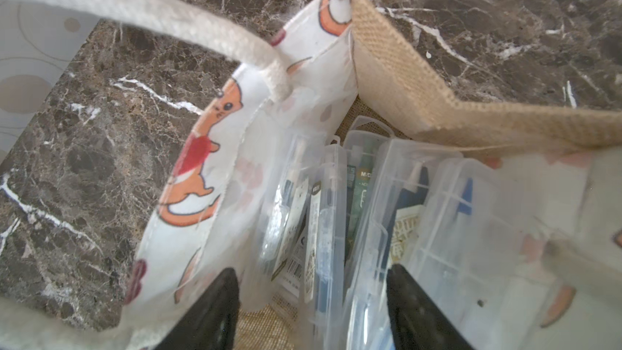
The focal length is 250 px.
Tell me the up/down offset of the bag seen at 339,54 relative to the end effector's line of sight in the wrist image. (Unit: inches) 2.7 inches up
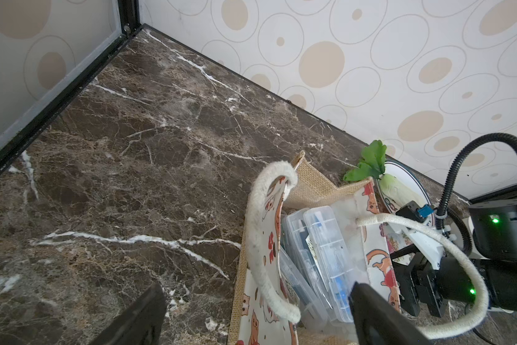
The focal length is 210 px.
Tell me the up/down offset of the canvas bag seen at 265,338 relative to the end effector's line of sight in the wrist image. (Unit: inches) 6.2 inches down
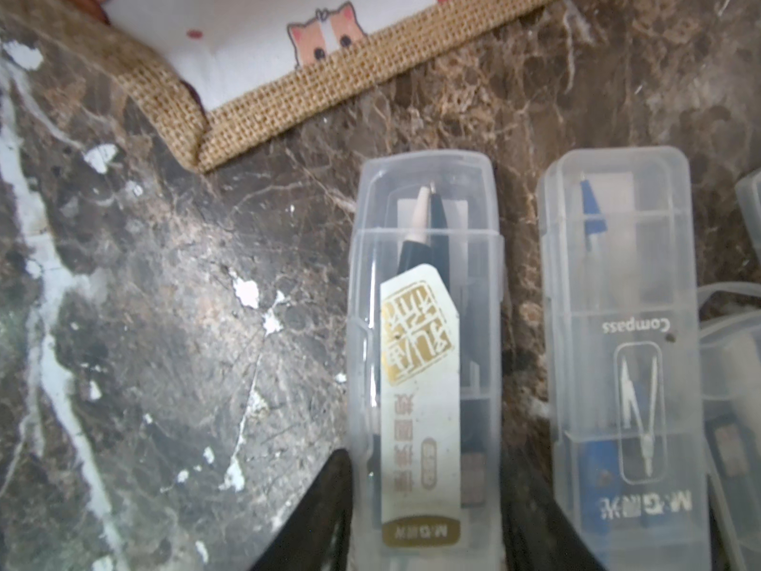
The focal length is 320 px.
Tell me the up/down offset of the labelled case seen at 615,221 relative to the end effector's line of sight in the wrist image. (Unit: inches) 2.4 inches up
